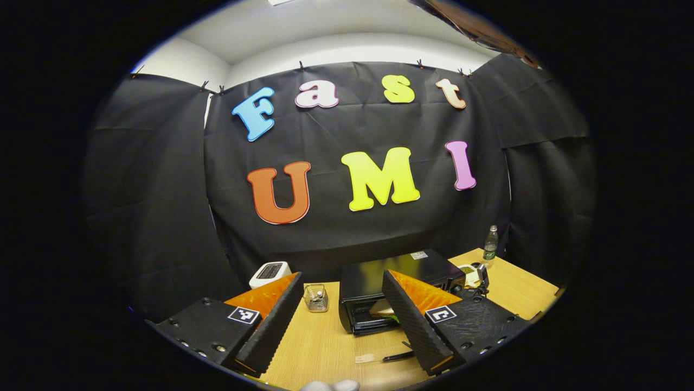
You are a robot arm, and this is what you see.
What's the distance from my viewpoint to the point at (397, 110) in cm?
71.1 centimetres

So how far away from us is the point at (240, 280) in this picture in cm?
67.8 centimetres

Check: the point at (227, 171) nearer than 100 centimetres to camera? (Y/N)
Y

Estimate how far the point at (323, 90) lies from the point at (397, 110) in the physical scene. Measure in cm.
37.6 centimetres

